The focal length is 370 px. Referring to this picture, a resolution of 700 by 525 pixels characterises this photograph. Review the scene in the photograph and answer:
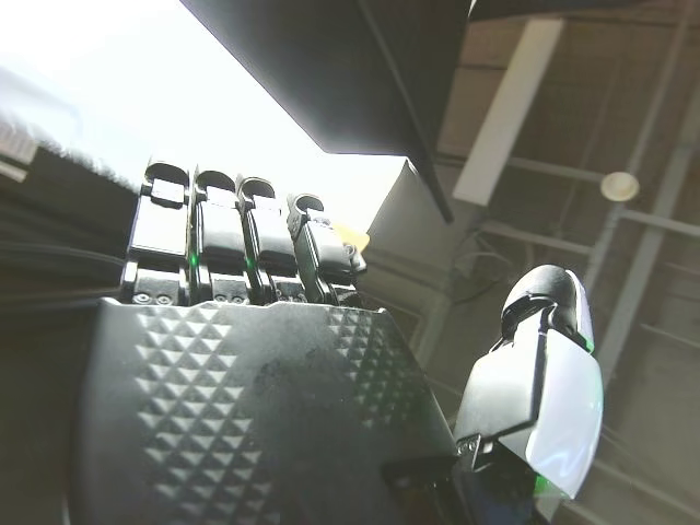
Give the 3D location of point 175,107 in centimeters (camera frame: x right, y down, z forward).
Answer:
(-19.3, -18.8, 37.3)

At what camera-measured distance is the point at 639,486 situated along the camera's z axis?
202.3cm

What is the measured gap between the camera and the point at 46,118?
32.1cm

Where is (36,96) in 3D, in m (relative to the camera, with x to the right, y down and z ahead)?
(-0.285, -0.168, 0.306)

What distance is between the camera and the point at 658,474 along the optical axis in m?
1.988

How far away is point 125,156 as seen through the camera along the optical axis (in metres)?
0.383

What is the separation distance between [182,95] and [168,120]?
3.1 cm

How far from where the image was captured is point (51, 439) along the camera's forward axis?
484 mm

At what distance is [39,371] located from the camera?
1.581ft

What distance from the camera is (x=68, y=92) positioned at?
32.0 cm

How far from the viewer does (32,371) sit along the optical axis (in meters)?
0.475

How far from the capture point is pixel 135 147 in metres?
0.382

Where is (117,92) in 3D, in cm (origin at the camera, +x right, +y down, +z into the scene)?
(-23.3, -18.8, 34.0)
